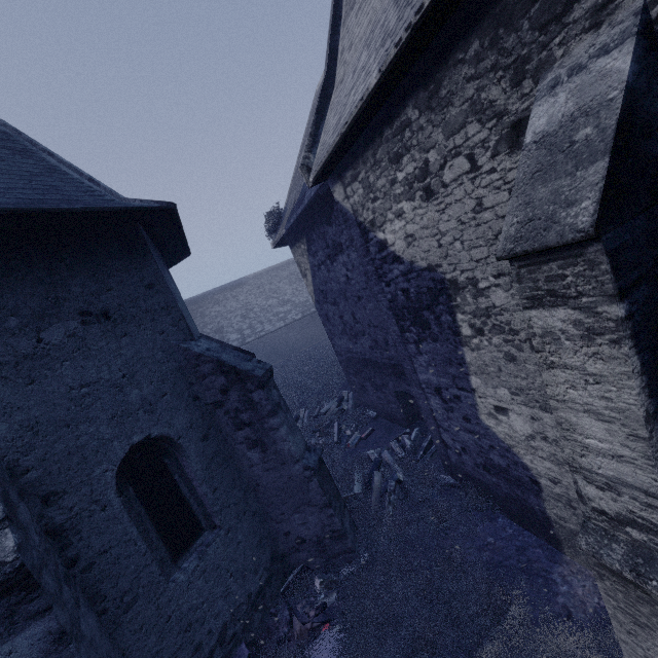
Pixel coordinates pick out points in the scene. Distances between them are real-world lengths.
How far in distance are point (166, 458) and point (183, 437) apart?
37 centimetres

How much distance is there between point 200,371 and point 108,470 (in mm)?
1830

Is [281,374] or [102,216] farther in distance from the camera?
[281,374]

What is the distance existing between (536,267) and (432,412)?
191 inches

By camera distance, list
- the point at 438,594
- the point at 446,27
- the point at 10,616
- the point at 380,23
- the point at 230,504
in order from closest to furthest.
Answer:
the point at 10,616, the point at 446,27, the point at 380,23, the point at 438,594, the point at 230,504

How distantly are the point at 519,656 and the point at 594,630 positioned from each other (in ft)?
3.09

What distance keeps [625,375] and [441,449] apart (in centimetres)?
544

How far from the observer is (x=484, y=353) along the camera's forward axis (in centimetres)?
457

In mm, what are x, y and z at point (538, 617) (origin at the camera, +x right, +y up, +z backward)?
(2750, -3790, -4324)

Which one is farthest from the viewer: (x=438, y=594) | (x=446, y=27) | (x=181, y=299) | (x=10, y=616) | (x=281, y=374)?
(x=281, y=374)

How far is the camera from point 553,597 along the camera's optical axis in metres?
4.46

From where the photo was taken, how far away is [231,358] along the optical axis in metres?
5.78

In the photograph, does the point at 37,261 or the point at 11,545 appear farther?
the point at 37,261

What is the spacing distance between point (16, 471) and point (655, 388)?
5.87 m

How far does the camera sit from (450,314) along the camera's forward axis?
191 inches

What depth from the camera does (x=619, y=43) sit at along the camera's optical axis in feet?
6.76

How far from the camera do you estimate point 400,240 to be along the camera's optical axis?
5152 millimetres

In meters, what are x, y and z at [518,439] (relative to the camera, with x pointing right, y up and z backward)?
(2.72, -1.58, -4.71)

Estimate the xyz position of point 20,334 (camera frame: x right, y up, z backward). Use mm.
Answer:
(-3723, -68, -3965)

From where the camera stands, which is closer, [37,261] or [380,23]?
[380,23]

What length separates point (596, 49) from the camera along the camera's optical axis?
2207mm

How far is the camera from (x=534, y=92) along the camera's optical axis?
2729mm

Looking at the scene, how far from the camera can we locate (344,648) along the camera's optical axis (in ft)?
14.9
